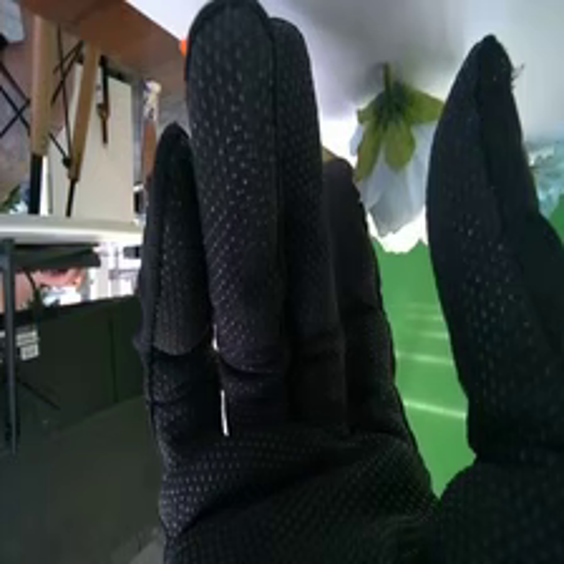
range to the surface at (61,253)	66.7 centimeters
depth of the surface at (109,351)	73.3 centimeters
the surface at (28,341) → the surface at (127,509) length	33.6 centimeters
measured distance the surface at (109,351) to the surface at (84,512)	21.9 centimeters
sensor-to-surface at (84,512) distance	67.4 centimeters
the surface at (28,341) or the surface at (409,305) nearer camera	The surface at (28,341)
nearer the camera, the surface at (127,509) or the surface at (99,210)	The surface at (127,509)
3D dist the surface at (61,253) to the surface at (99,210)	144.5 centimeters
